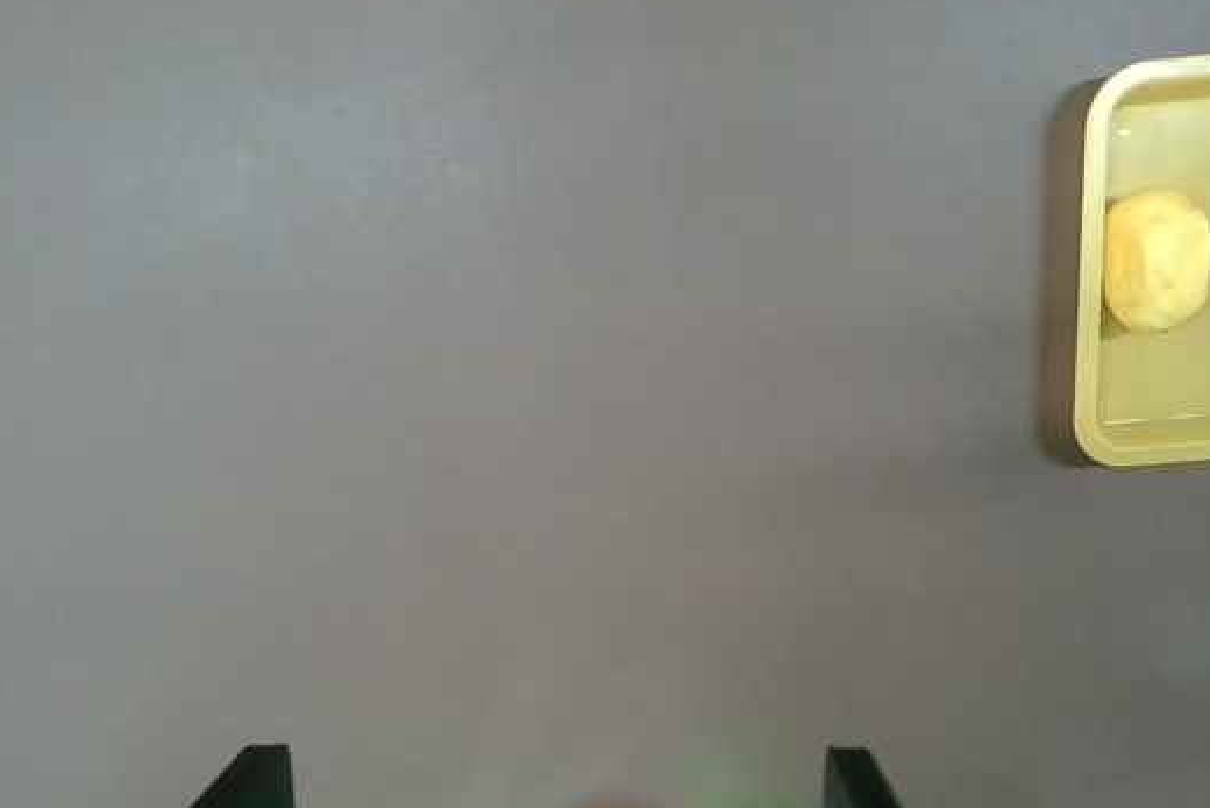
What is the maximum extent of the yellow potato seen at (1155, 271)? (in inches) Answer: Around 3.5 inches long.
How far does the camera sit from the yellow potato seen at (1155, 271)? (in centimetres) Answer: The camera is 57.2 centimetres from the yellow potato seen at (1155, 271).
